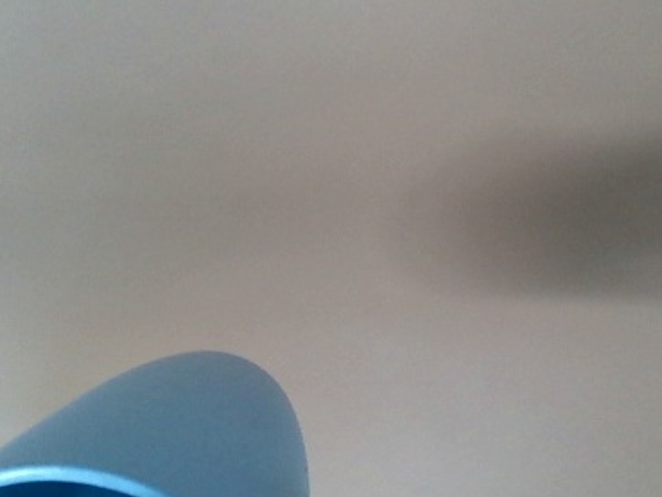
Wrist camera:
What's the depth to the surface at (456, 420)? 16.3 inches.
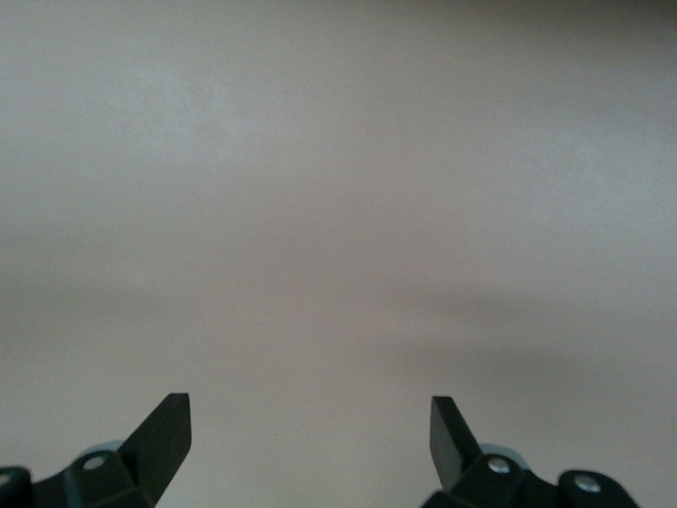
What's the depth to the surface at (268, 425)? 23.4 inches.
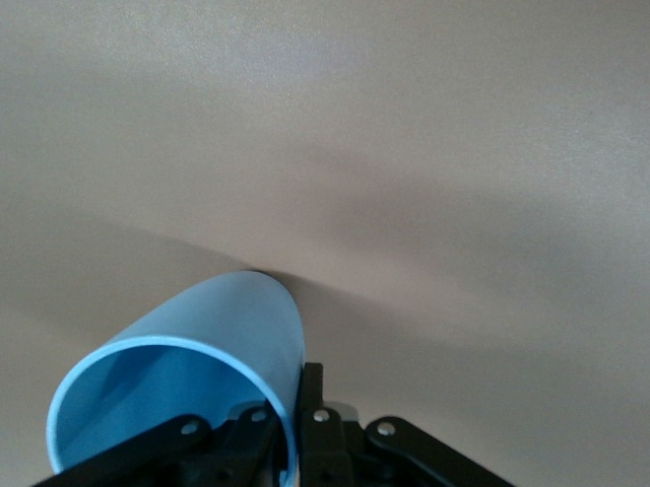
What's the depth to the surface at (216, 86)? 7.4 inches.
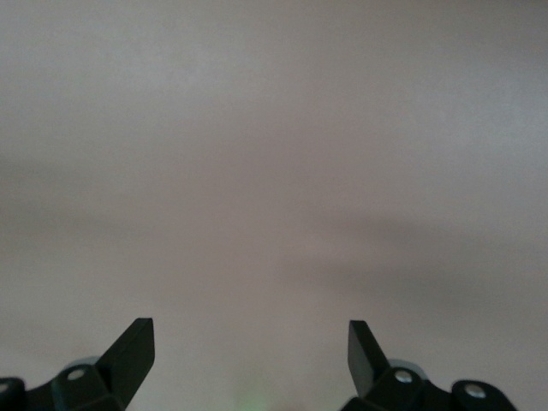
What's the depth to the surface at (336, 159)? 20.7 inches.
